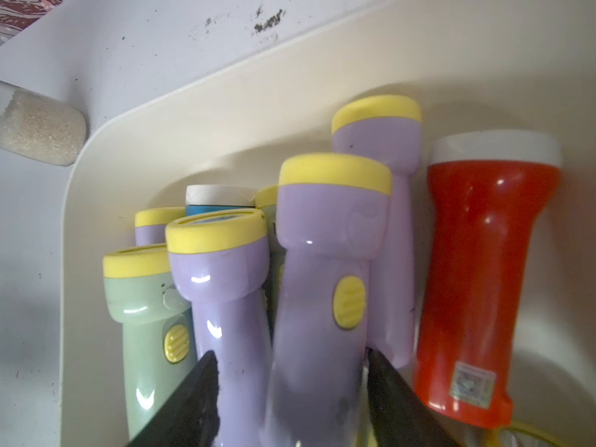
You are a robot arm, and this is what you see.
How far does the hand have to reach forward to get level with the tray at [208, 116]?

approx. 3.4 in

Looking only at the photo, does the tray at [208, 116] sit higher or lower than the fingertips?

higher

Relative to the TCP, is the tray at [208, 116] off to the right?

no

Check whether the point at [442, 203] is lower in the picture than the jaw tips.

no

